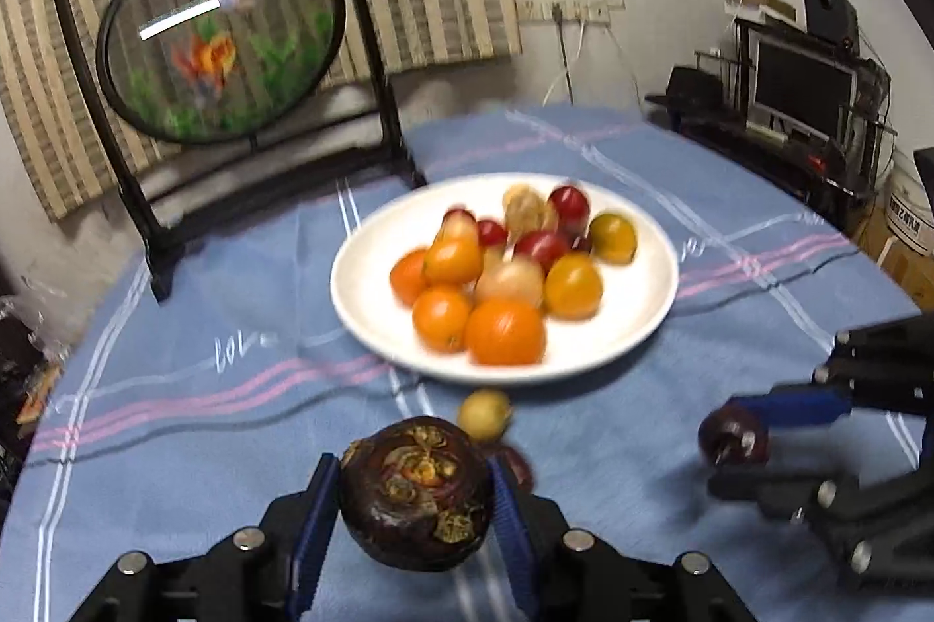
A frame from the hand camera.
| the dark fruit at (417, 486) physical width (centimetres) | 4.2 |
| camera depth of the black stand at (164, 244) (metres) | 0.447 |
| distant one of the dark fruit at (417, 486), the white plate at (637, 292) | white plate |
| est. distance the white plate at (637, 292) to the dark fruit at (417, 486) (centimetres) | 23.3 |
